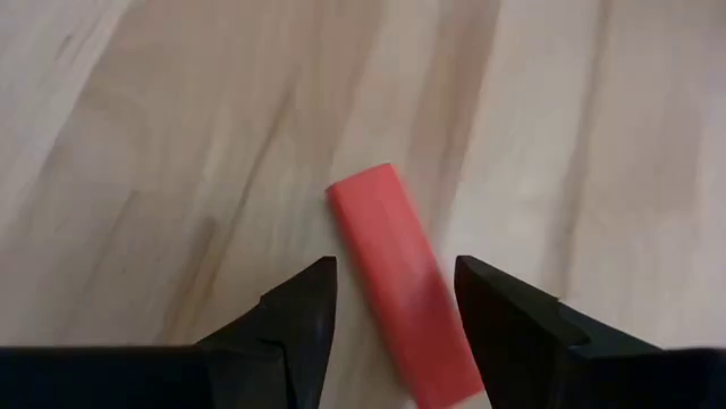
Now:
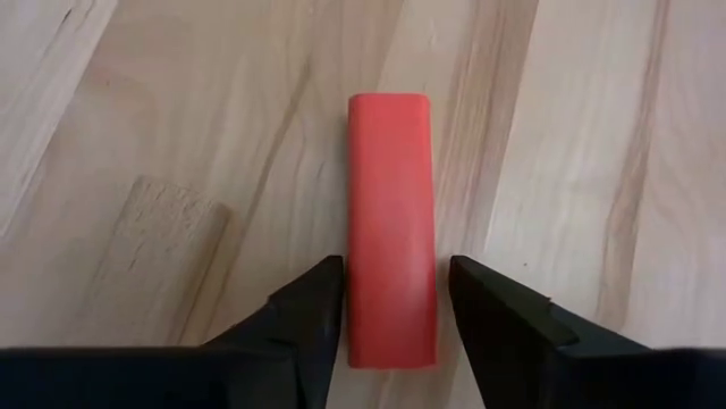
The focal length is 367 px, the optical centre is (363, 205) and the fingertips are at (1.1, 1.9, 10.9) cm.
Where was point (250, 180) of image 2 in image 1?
[233, 195]
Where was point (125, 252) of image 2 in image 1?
[118, 258]
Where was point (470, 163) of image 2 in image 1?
[432, 181]
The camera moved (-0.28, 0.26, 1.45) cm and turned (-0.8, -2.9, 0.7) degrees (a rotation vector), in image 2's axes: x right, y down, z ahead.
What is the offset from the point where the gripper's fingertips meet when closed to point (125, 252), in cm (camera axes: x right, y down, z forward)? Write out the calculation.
Same point in image 1: (118, 258)
Lens distortion: small
With the camera's turn undone = (118, 258) rotated by (0.8, 2.9, -0.7) degrees = (145, 254)
Shift in x = 145 - 125 = 20 px
Pixels from centre = 145 - 363 = -218 px
Depth = (focal length * move right - pixels from centre * move ahead) / shift = (367 * (-0.28) - (-218) * 1.45) / 20 = (-102.76 - (-316.1)) / 20 = 213.34 / 20 = 10.7 cm
Right of the camera = (x - centre x) * depth / focal length = (125 - 363) * 10.7 / 367 = -6.9 cm
Down from the camera = (y - centre y) * depth / focal length = (252 - 205) * 10.7 / 367 = 1.4 cm
From the fingertips = (right, down, depth) - fingertips = (-6.9, 1.4, 10.7) - (1.1, 1.9, 10.9) = (-8.0, -0.5, -0.2) cm
If I closed now, would that point be between the fingertips? no
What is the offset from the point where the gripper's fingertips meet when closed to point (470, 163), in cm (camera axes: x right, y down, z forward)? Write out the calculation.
Same point in image 1: (432, 181)
Lens distortion: small
With the camera's turn undone = (432, 181) rotated by (0.8, 2.9, -0.7) degrees = (451, 175)
Shift in x = 451 - 470 = -19 px
Pixels from centre = 451 - 363 = 88 px
Depth = (focal length * move right - pixels from centre * move ahead) / shift = (367 * (-0.28) - 88 * 1.45) / (-19) = (-102.76 - 127.6) / (-19) = -230.36 / (-19) = 12.1 cm
Right of the camera = (x - centre x) * depth / focal length = (470 - 363) * 12.1 / 367 = 3.5 cm
Down from the camera = (y - centre y) * depth / focal length = (163 - 205) * 12.1 / 367 = -1.4 cm
From the fingertips = (right, down, depth) - fingertips = (3.5, -1.4, 12.1) - (1.1, 1.9, 10.9) = (2.4, -3.3, 1.2) cm
If I closed now, would that point be between the fingertips? no
